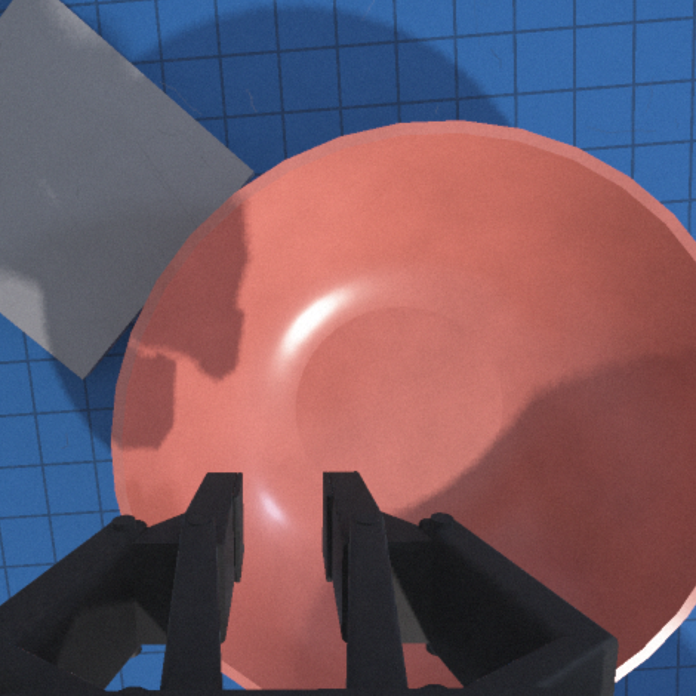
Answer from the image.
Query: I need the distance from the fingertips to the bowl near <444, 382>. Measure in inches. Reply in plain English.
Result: My estimate: 3.3 inches.
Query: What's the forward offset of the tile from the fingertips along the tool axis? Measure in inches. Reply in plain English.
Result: The tile: 2.3 inches.
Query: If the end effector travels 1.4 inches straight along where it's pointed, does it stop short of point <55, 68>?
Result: Yes.
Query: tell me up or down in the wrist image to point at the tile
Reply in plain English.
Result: Looks like up.
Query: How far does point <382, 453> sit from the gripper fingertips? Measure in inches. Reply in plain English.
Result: It's 2.7 inches.
